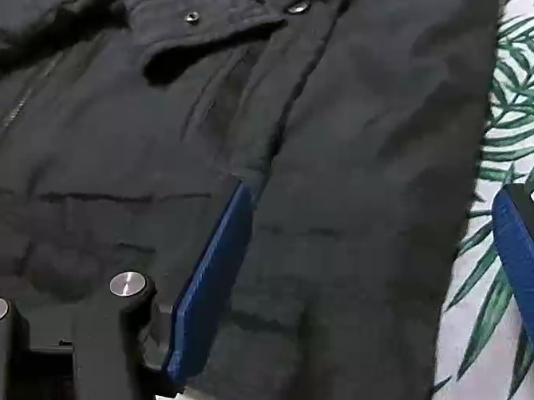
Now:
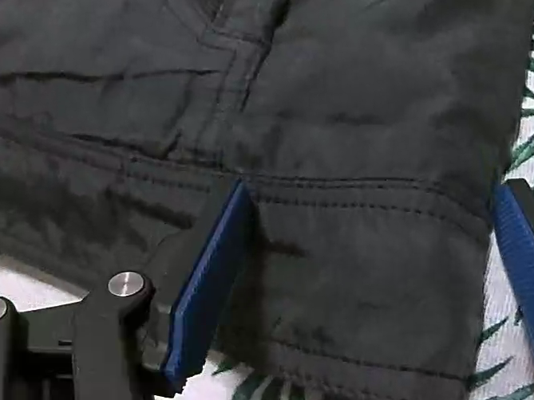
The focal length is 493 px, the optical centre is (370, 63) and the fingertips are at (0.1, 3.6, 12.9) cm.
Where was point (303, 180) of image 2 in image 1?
[293, 281]
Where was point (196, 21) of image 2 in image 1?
[208, 153]
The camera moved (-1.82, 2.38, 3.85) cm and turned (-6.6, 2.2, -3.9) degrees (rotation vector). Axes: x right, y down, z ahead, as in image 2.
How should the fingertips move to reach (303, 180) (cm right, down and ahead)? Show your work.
Match in image 1: (293, 281)
Lens distortion: too large to triangulate
Estimated depth: about 12.0 cm
Right of the camera = (x - centre x) * depth / focal length = (303 - 370) * 12.0 / 493 = -1.6 cm
Down from the camera = (y - centre y) * depth / focal length = (180 - 63) * 12.0 / 493 = 2.8 cm
From the fingertips = (right, down, depth) - fingertips = (-1.6, 2.8, 12.0) - (0.1, 3.6, 12.9) = (-1.7, -0.8, -0.9) cm
Between the fingers? yes
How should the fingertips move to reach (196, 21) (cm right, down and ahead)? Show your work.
Match in image 1: (208, 153)
Lens distortion: too large to triangulate
Estimated depth: about 15.6 cm
Right of the camera: about -5.8 cm
Down from the camera: about -1.4 cm
From the fingertips = (right, down, depth) - fingertips = (-5.8, -1.4, 15.6) - (0.1, 3.6, 12.9) = (-5.9, -5.0, 2.7) cm
Between the fingers? no
